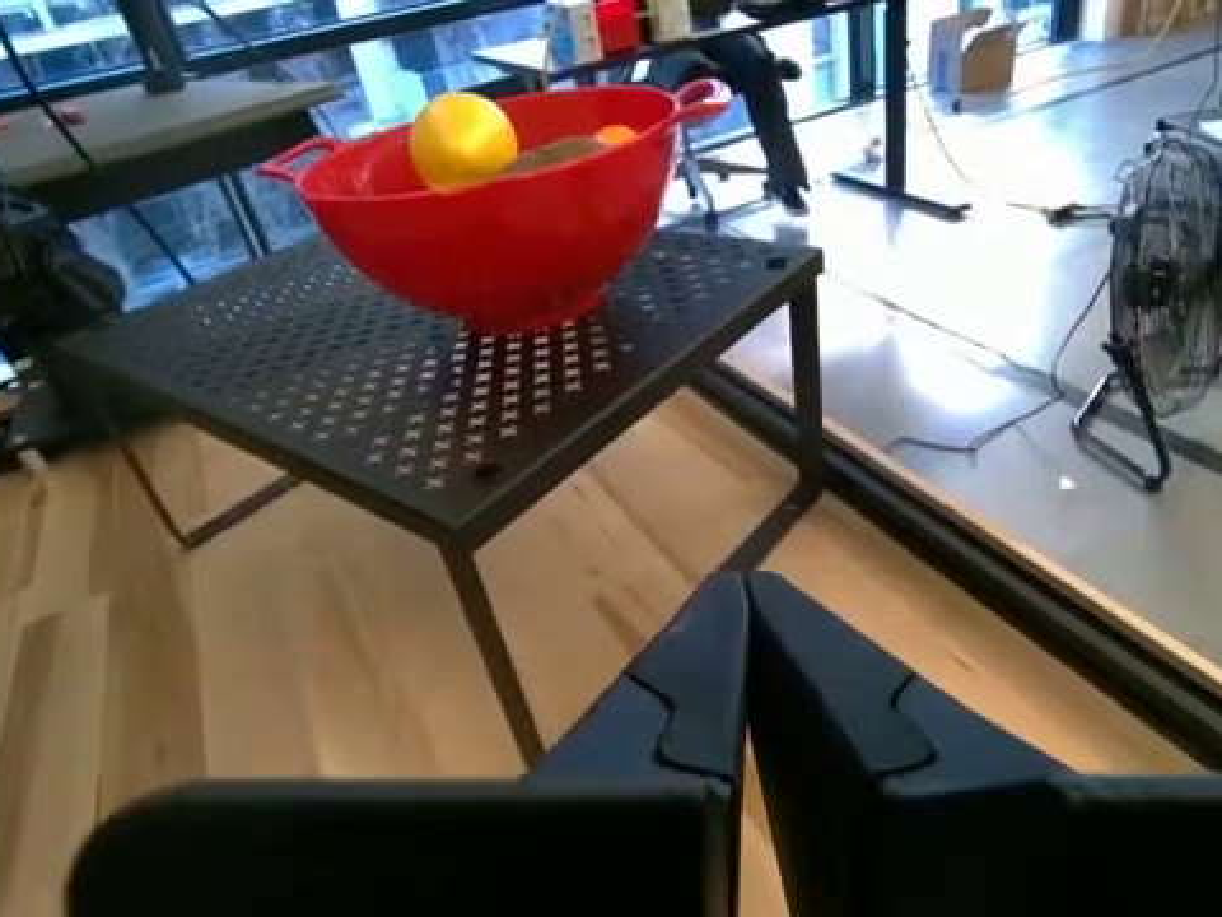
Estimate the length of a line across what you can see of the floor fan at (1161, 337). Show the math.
True size ≈ 66.2 cm
Opposite edges: (1134, 477), (1198, 149)
Size in pixels = √((1198 - 1134)² + (477 - 149)²) = 334 px
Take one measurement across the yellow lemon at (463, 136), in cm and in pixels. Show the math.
True size ≈ 4.2 cm
Opposite edges: (412, 162), (506, 116)
Size in pixels = √((506 - 412)² + (162 - 116)²) = 105 px
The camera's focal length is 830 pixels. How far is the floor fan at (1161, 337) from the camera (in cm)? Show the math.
Depth = focal length × true size / size in pixels = 830 × 66.2 / 334 = 164.5 cm
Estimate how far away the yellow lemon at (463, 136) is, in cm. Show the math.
Depth = focal length × true size / size in pixels = 830 × 4.2 / 105 = 33.2 cm
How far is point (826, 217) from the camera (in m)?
3.233
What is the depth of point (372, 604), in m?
0.424
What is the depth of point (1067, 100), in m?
3.975
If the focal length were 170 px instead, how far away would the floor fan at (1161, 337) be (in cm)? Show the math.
Depth = focal length × true size / size in pixels = 170 × 66.2 / 334 = 33.7 cm
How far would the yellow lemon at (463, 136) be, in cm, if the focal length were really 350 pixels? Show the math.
Depth = focal length × true size / size in pixels = 350 × 4.2 / 105 = 14.0 cm
